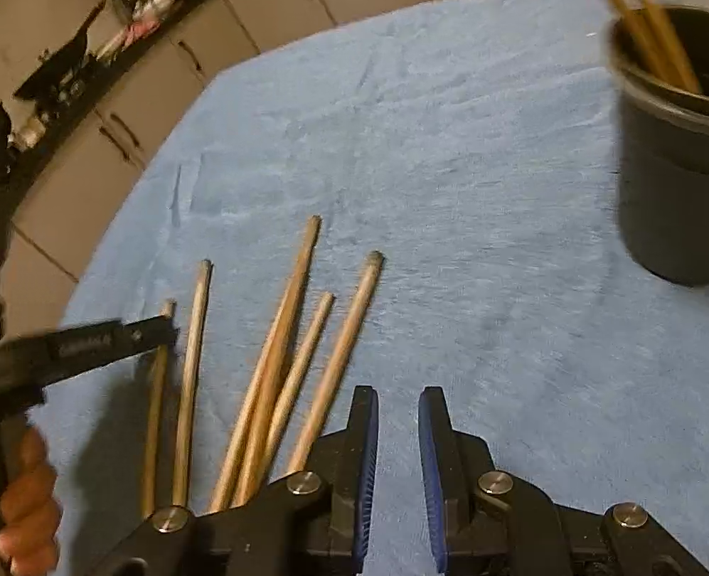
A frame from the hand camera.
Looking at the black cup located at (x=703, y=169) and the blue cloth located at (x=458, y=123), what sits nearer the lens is the black cup.
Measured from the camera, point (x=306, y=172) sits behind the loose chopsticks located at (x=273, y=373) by 3.9 in.
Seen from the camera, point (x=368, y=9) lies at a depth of 51.1 in.
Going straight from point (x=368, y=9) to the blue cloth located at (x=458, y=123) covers 52.4 in.
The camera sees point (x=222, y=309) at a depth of 10.6 in.
